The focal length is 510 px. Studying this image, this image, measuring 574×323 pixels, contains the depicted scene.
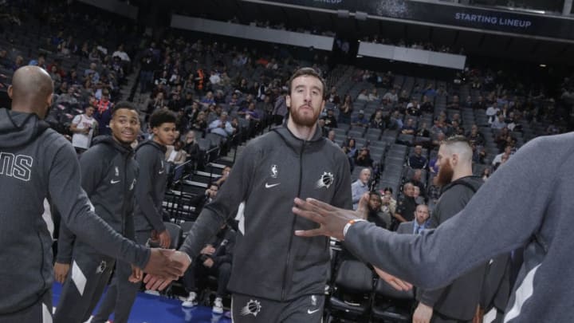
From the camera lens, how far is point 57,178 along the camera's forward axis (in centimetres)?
225

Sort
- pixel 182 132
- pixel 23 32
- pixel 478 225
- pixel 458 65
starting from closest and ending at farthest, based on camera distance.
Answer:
1. pixel 478 225
2. pixel 182 132
3. pixel 23 32
4. pixel 458 65

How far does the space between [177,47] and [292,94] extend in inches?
744

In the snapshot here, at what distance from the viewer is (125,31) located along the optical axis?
72.5ft

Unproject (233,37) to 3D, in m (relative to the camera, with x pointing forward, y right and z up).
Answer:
(23.19, -2.43, 5.57)

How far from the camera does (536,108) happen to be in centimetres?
1703

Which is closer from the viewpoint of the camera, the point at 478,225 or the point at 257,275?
the point at 478,225

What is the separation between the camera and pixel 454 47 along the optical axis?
21141mm

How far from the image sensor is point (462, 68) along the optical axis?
20.2 m

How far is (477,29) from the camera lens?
18469 millimetres

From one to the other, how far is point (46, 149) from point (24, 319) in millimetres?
728

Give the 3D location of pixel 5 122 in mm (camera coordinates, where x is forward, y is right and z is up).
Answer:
(2248, -1229, 171)

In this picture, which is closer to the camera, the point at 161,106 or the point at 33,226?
the point at 33,226

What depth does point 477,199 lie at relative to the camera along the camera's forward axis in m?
1.20

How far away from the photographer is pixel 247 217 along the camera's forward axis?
2.96 m

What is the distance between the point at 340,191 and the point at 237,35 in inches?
798

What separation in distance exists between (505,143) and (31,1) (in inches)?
648

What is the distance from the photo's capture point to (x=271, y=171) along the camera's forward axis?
9.61 ft

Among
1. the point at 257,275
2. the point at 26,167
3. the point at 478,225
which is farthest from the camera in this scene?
the point at 257,275

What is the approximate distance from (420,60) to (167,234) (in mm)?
17720

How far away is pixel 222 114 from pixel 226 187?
10.7m

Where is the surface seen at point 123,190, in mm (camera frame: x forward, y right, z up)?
(3855, -1229, -215)

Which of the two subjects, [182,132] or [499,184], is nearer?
[499,184]
